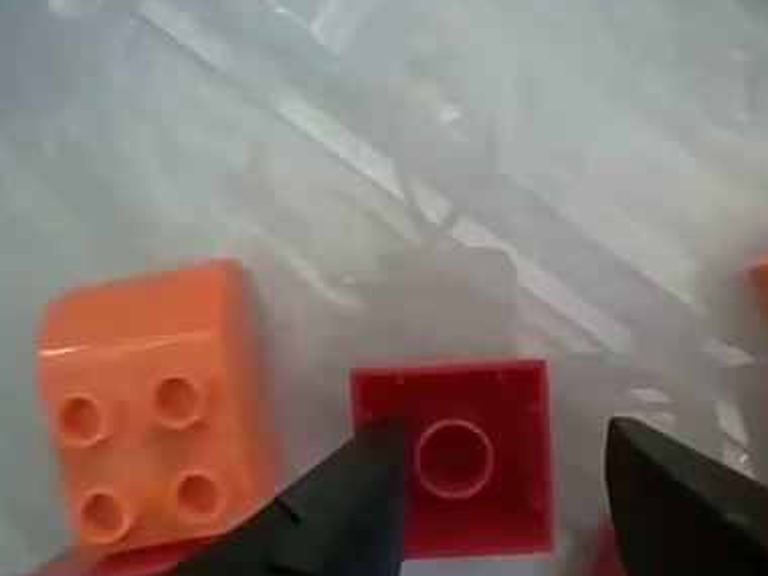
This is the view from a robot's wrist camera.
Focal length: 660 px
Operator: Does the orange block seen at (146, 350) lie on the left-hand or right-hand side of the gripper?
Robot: left
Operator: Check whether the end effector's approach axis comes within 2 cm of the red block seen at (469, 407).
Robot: yes
